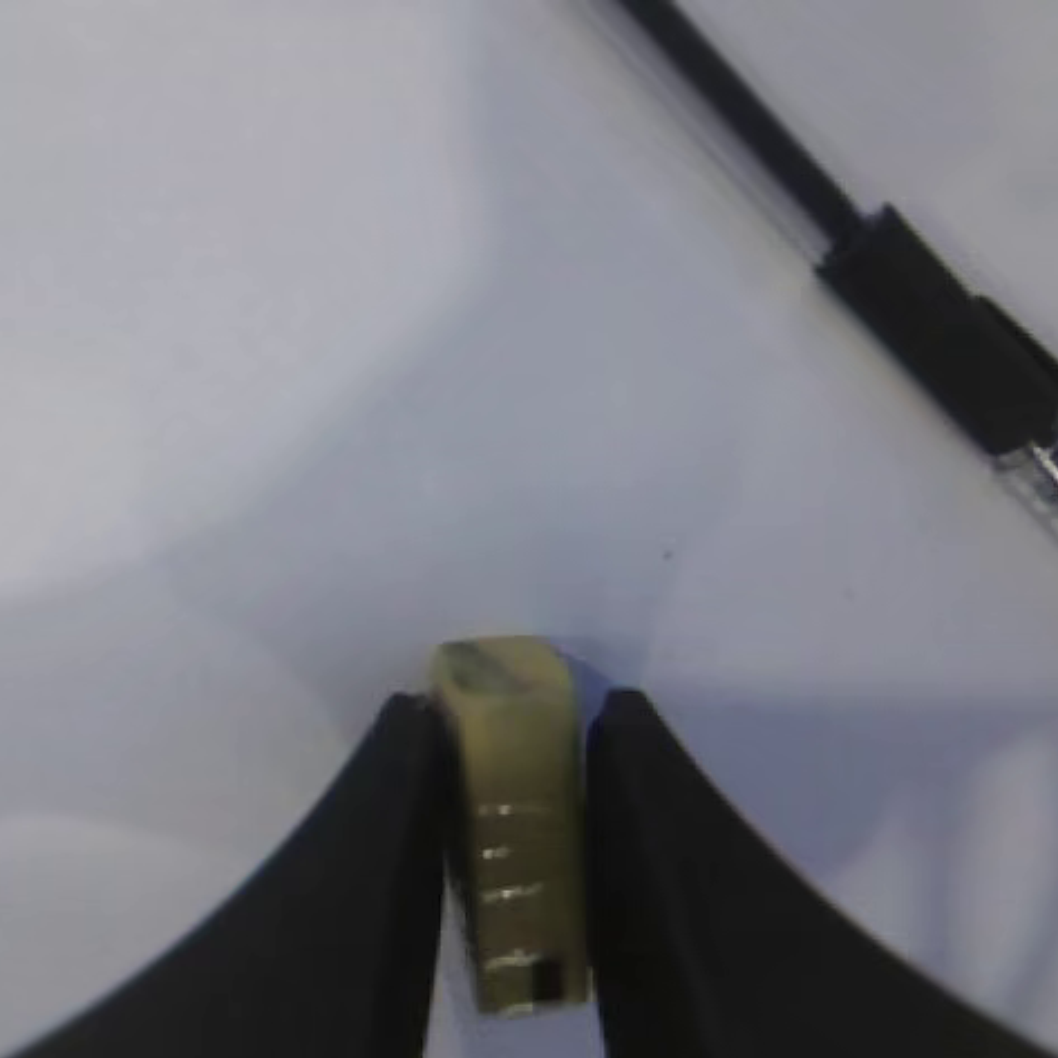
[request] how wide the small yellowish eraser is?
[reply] 1.1 centimeters
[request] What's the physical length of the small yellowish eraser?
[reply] 3.6 centimeters
